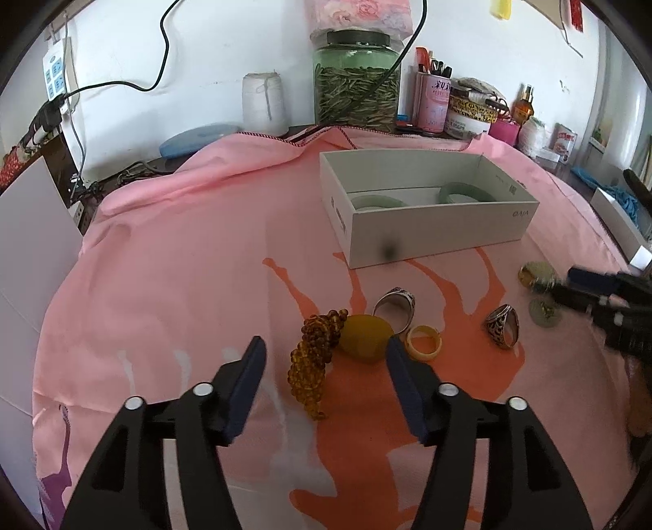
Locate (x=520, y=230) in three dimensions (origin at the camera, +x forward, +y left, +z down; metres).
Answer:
(0.183, -0.184, -0.044)

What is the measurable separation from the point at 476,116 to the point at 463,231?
0.346 meters

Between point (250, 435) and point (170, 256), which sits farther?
point (170, 256)

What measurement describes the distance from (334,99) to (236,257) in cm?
24.7

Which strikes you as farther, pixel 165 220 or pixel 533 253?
pixel 165 220

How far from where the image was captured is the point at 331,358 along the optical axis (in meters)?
0.129

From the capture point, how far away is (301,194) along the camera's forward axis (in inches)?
9.04

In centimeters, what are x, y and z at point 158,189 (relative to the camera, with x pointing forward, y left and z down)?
(22.2, 18.9, -9.8)

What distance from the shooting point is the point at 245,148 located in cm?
23.7

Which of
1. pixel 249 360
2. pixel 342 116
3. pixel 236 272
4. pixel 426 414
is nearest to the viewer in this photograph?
pixel 426 414

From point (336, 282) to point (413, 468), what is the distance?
0.121 meters

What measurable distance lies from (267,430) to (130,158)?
21.43 inches

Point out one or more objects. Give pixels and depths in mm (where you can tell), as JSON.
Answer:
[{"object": "bead string", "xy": [314, 359]}, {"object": "cream ring", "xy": [424, 343]}, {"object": "white box", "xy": [428, 228], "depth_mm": 156}]

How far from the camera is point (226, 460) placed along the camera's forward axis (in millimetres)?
92

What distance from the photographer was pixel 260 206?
0.718 feet

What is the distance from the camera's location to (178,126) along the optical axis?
1.117 feet

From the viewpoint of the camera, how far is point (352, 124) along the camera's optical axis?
29.1cm

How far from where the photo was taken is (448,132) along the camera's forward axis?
39.7 centimetres
